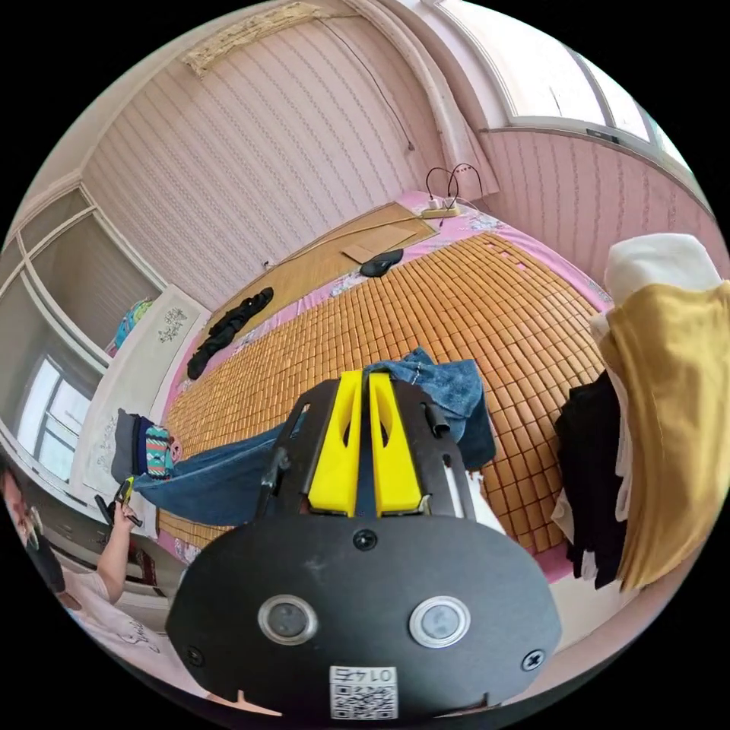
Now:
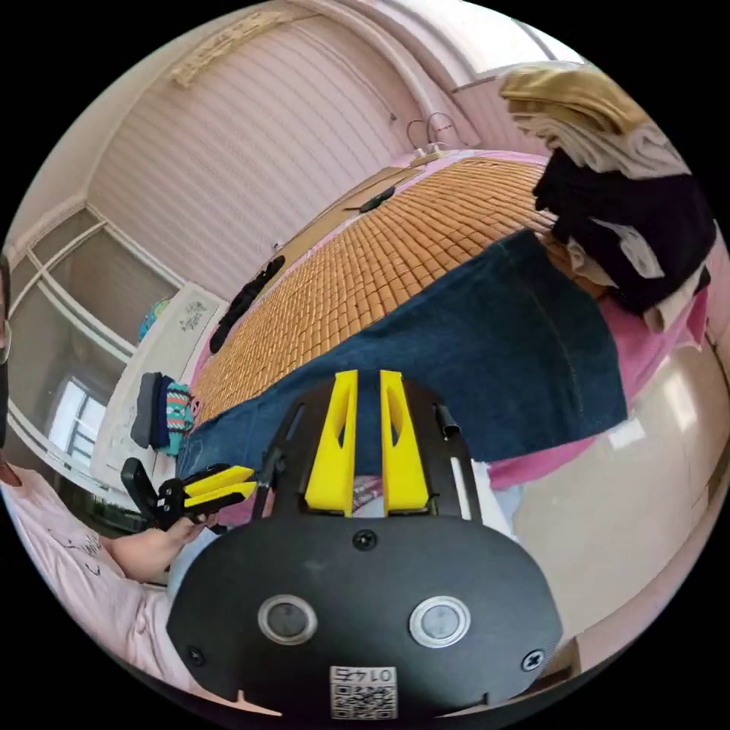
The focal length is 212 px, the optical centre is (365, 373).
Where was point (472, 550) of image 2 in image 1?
on the gripper
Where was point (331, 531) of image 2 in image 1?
on the gripper
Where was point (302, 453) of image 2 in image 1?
on the gripper
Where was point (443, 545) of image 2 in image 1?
on the gripper
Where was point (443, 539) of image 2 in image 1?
on the gripper
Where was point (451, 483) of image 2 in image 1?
on the gripper
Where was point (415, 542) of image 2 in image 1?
on the gripper
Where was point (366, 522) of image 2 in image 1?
on the gripper
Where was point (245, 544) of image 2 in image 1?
on the gripper
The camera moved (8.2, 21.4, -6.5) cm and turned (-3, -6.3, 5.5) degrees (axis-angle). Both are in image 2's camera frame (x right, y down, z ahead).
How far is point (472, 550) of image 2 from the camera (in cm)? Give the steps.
In image 1: it moves with the camera, so can't triangulate
Estimated depth ~ 3.8 cm
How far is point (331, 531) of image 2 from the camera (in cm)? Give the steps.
In image 1: it moves with the camera, so can't triangulate
Estimated depth ~ 4.5 cm
